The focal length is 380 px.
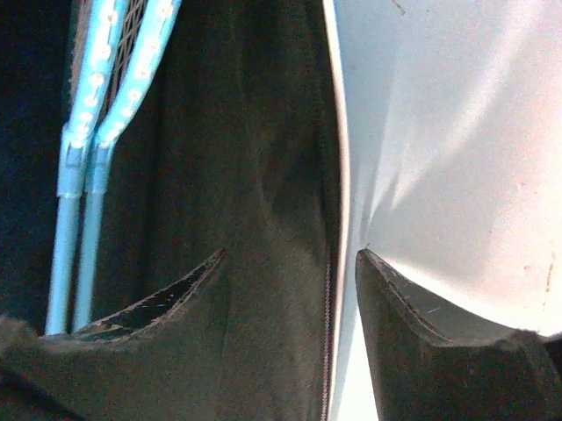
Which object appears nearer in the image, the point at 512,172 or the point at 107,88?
the point at 512,172

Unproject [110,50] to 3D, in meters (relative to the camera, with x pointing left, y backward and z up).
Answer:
(0.068, -0.153, 0.064)

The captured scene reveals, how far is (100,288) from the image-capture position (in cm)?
19.0

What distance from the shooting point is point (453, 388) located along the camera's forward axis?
0.184ft

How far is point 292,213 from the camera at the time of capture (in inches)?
6.26

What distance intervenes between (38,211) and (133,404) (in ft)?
0.62

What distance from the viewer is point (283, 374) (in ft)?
0.56

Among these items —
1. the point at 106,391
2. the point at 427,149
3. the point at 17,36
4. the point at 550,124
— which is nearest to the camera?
the point at 106,391

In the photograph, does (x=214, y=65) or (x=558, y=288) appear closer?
(x=558, y=288)

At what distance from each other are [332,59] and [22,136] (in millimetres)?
172

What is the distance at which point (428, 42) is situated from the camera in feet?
0.43

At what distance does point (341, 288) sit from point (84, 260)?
0.12 m

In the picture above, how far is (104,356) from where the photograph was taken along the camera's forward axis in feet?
0.17

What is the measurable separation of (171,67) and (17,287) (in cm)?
14.7

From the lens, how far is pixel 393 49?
13.9cm

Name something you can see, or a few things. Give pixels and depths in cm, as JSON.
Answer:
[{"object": "table", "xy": [490, 132], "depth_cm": 12.0}]

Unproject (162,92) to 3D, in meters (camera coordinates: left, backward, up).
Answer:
(0.055, -0.177, 0.055)

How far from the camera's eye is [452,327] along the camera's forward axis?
7.2cm
